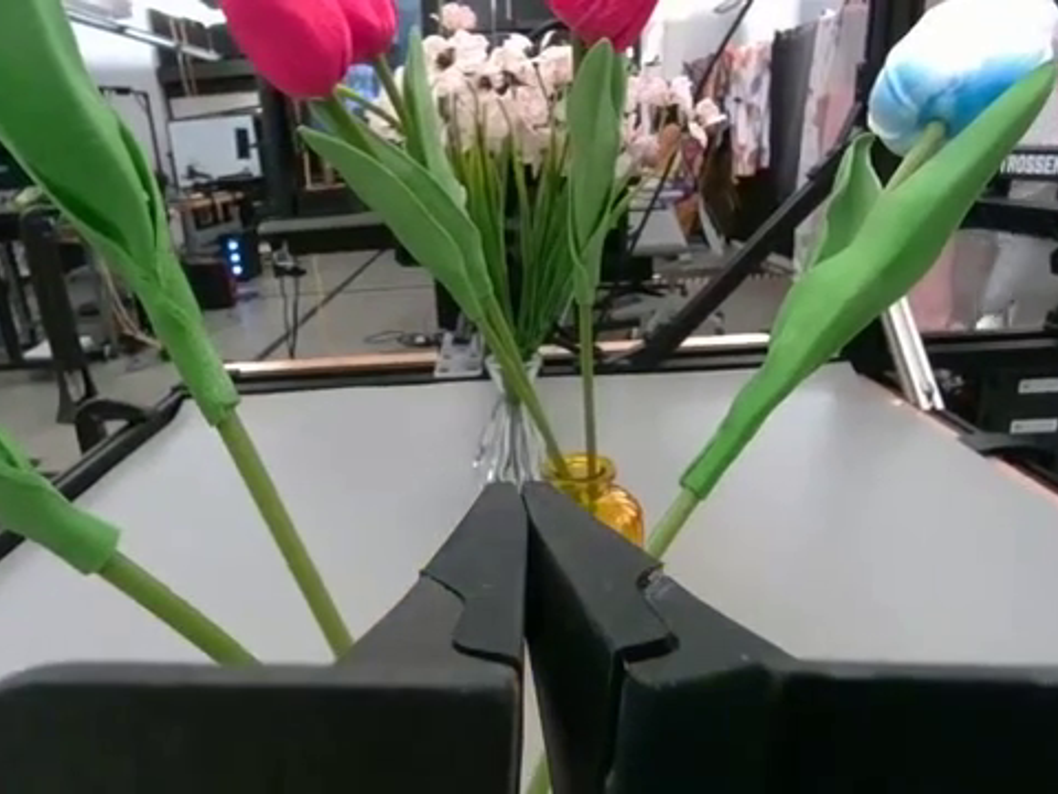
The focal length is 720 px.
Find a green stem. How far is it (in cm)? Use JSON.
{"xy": [131, 581], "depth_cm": 12.0}
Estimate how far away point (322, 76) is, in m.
0.228
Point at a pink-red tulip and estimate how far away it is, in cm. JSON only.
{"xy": [311, 67], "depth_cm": 22.5}
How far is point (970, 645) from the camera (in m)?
0.344
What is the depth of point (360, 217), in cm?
140.0
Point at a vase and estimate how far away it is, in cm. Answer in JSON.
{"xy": [602, 492], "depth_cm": 34.3}
